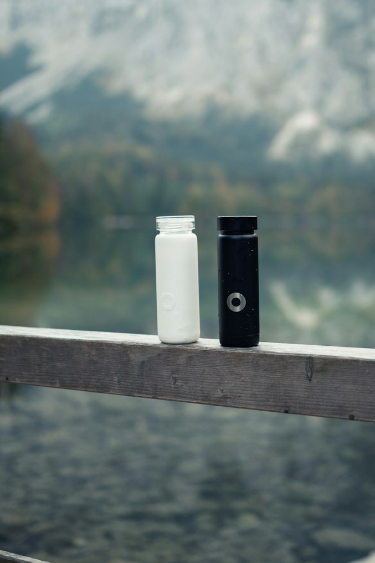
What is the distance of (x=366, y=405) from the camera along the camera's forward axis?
1.51m

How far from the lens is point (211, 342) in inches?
71.0

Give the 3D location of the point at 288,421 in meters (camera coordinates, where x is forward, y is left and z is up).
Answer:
(8.71, -1.17, -1.61)

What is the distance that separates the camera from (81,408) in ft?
29.6

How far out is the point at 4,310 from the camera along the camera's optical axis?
17.0 meters

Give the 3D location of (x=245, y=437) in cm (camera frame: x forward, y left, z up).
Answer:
(799, -61, -163)

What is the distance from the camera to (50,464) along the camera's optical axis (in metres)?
6.90

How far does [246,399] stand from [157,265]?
0.38m

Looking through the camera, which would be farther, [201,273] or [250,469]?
[201,273]

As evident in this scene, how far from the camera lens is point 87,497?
6.07m

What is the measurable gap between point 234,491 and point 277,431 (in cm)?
212

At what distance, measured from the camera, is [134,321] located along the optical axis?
53.5ft

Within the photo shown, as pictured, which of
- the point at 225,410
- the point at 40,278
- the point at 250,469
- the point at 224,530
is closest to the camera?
the point at 224,530

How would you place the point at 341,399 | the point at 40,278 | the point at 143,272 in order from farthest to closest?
1. the point at 143,272
2. the point at 40,278
3. the point at 341,399

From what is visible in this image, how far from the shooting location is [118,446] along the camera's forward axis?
296 inches

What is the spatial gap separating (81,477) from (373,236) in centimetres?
7064

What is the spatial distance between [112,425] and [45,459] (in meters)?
1.33

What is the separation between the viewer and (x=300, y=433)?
8.26 metres

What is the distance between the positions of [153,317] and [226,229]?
15039 mm

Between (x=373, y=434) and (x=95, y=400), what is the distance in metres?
3.33

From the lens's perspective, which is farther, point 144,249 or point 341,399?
point 144,249

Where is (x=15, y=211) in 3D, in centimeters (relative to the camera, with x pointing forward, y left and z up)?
(5360, 1225, 501)

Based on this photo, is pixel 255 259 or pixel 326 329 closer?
pixel 255 259
